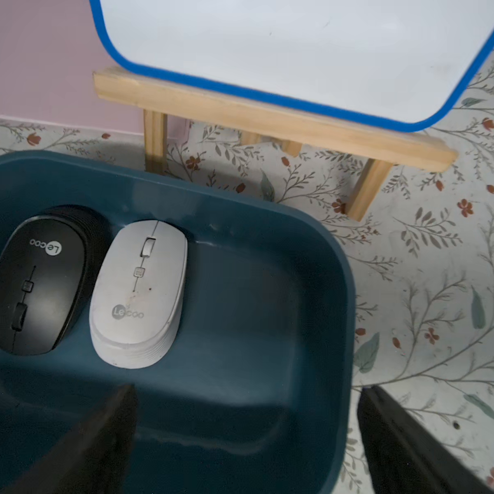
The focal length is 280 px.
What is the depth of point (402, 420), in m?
0.074
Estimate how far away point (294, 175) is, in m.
0.261
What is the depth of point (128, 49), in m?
0.158
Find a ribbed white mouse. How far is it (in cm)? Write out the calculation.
Position in the image: (137, 294)
Opposite edges: (94, 288), (182, 298)
Size in pixels = sqrt((182 - 94)^2 + (298 - 288)^2) = 89 px
Real size ≈ 5.8 cm
Depth = focal length * real size / size in pixels = 280 * 5.8 / 89 = 18.2 cm
